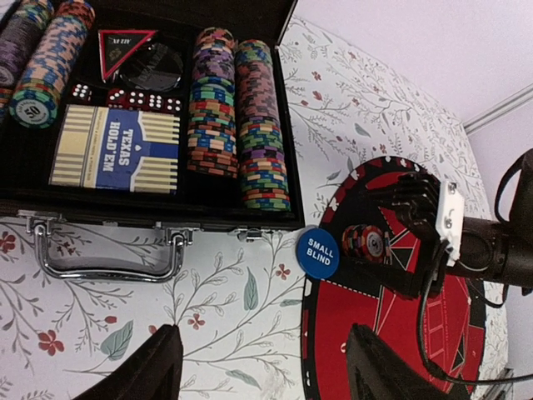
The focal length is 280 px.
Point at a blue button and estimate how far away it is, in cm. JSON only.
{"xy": [317, 249], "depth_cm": 26.1}
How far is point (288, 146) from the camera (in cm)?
25.2
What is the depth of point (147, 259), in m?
0.191
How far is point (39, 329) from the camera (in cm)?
13.5
